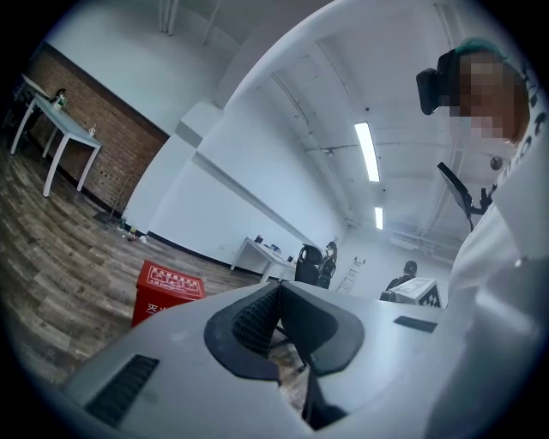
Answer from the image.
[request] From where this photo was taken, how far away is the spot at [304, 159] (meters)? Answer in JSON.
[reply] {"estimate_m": 2.84}
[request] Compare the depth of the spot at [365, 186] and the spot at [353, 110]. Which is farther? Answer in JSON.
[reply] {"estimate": "spot at [365, 186]"}
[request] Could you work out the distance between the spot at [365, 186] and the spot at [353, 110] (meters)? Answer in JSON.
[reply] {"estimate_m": 1.97}
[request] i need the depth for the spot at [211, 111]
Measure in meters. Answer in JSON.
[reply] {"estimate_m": 1.38}
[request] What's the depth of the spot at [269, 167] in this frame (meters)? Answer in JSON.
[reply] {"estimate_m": 2.37}
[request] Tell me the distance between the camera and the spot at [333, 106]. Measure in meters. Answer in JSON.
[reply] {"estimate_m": 1.70}
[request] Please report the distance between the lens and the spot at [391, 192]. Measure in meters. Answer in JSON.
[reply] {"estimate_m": 2.59}
